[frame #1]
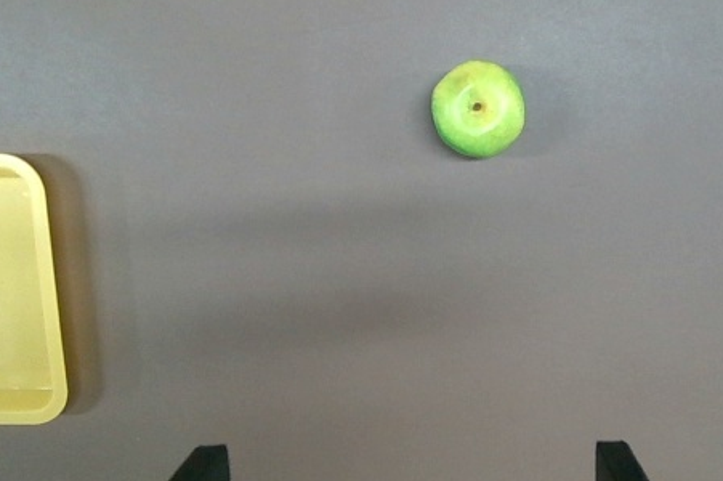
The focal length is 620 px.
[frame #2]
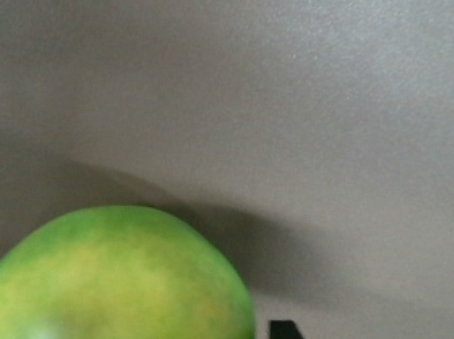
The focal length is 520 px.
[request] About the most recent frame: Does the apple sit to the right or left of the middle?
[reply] left
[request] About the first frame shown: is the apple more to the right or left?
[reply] right
